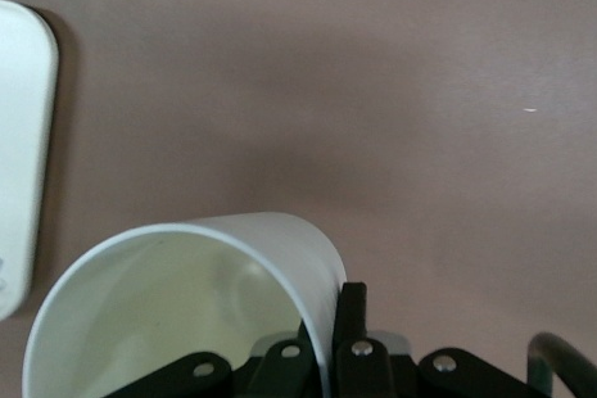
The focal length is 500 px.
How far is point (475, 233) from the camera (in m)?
0.312
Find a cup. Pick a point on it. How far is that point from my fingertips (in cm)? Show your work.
Where the fingertips would meet: at (337, 308), depth: about 16.4 cm
Cup: at (159, 293), depth: about 18.3 cm
Forward = object depth - fingertip depth = 18.3 - 16.4 = 1.9 cm
Right of the fingertips: about -6.7 cm
Down from the fingertips: about 0.1 cm
Total distance = sqrt(forward^2 + right^2 + down^2) = sqrt(1.9^2 + (-6.7)^2 + 0.1^2) = 7.0 cm
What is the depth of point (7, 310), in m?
0.340
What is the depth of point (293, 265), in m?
0.143
